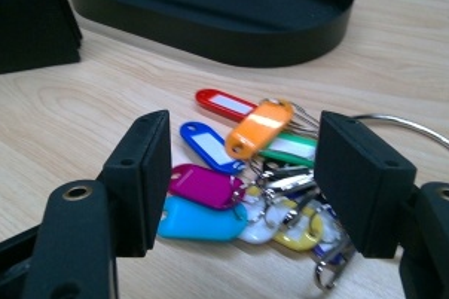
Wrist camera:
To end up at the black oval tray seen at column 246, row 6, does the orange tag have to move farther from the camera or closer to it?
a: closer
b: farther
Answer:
b
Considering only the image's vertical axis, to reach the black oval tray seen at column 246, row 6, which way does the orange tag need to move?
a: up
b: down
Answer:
a
